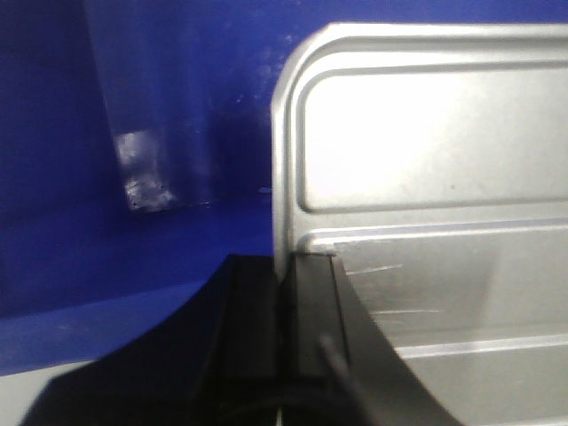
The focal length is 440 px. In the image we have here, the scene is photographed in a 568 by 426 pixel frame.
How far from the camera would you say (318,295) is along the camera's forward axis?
0.093 meters

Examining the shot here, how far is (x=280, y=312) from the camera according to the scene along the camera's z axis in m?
0.091

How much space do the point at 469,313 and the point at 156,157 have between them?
9.93 inches

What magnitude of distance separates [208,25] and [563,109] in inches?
9.89

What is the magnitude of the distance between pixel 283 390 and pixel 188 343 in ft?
0.055

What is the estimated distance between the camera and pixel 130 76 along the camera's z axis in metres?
0.319

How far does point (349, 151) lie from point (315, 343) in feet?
0.189

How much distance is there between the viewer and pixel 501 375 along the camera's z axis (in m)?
0.147

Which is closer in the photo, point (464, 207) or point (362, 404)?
point (362, 404)

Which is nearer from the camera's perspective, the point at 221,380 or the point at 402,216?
the point at 221,380

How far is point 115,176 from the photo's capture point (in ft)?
1.064

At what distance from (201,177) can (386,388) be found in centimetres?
28.4

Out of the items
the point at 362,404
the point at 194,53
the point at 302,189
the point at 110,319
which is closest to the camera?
the point at 362,404

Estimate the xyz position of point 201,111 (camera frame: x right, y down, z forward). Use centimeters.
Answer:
(-5.4, -6.1, 32.7)

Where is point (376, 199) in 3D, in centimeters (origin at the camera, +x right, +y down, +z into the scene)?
(2.9, 0.2, 12.3)

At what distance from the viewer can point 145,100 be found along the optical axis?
32.3 cm

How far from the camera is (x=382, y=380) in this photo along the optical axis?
0.066 m

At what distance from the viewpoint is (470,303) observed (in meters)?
0.137

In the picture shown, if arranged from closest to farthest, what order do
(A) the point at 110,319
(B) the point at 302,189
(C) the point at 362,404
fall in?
(C) the point at 362,404
(B) the point at 302,189
(A) the point at 110,319

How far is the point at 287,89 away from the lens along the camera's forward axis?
0.112m

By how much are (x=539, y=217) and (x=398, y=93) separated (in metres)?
0.057

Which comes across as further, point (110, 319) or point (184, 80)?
point (184, 80)

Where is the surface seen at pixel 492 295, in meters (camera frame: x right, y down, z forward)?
(0.067, 0.032, 0.136)
